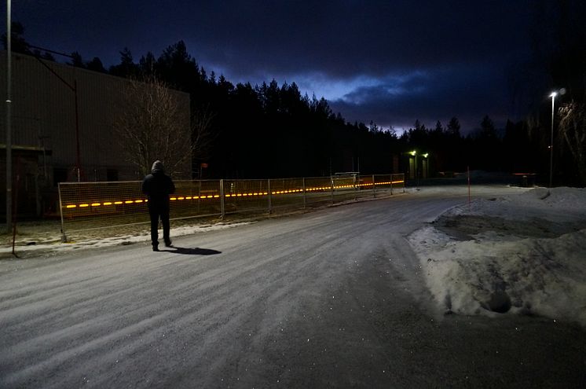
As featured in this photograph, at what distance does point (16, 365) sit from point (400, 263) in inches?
223

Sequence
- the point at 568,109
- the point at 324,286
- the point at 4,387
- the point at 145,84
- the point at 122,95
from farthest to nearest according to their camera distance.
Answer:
the point at 568,109, the point at 122,95, the point at 145,84, the point at 324,286, the point at 4,387

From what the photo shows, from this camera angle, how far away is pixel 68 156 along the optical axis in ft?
71.1

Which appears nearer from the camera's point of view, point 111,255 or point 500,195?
point 111,255

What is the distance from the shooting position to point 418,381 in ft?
8.87

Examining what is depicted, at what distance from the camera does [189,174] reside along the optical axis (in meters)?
23.7

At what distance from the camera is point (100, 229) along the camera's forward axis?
1161 centimetres

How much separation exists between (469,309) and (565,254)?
2604mm

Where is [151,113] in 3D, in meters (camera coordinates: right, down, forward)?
(-7.26, -4.17, 17.12)

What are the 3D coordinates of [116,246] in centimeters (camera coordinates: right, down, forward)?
(-461, 135, 869)

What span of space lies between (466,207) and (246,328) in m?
14.7

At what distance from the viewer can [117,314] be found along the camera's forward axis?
13.4ft

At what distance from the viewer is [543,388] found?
2.60 meters

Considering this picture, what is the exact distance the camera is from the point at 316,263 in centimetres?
639

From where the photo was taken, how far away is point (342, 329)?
3.65m

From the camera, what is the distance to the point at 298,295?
4.67 metres

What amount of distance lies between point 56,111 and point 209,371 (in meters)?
24.3

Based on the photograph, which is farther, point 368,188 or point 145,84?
point 368,188

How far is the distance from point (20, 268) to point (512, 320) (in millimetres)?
8401

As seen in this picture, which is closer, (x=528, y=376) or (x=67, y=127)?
(x=528, y=376)

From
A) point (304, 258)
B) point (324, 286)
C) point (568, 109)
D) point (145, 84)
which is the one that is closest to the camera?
point (324, 286)

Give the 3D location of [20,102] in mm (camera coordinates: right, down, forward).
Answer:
(-16198, -5470, 19797)

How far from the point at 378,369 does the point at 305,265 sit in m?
3.46
